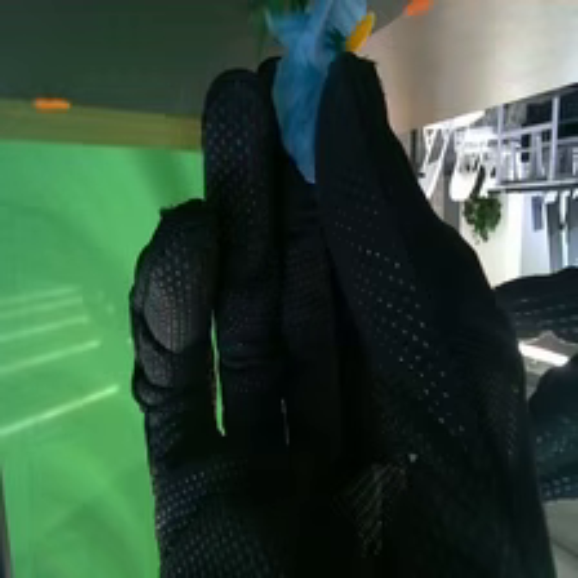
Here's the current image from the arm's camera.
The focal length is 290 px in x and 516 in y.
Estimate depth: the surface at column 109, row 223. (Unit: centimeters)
~101.7 cm.

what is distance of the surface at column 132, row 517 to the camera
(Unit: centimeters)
~115.8 cm.

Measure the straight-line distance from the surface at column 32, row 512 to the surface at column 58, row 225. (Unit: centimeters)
~54.4 cm.

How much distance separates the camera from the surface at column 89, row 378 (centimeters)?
~102.4 cm.

